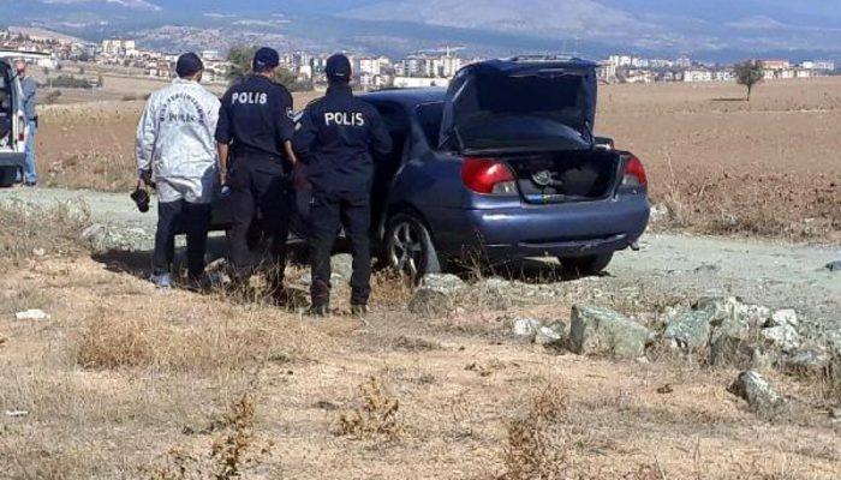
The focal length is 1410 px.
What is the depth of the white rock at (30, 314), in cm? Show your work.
Opposite edges: (14, 315), (49, 315)
Real size: about 22.1 cm
Apparent size = 49 - 14 = 35 px
Depth = focal length * real size / apparent size = 1410 * 22.1 / 35 = 890.3 cm
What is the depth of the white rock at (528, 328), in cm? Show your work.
Opposite edges: (511, 327), (540, 327)
Real size: about 17.7 cm
Apparent size = 540 - 511 = 29 px
Depth = focal length * real size / apparent size = 1410 * 17.7 / 29 = 860.6 cm
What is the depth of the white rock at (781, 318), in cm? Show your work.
Opposite edges: (768, 319), (799, 320)
Real size: about 18.7 cm
Apparent size = sqrt((799 - 768)^2 + (320 - 319)^2) = 31 px
Depth = focal length * real size / apparent size = 1410 * 18.7 / 31 = 850.5 cm
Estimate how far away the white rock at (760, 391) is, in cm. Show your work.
Opposite edges: (738, 373), (781, 405)
Real size: about 25.5 cm
Apparent size = sqrt((781 - 738)^2 + (405 - 373)^2) = 54 px
Depth = focal length * real size / apparent size = 1410 * 25.5 / 54 = 665.8 cm
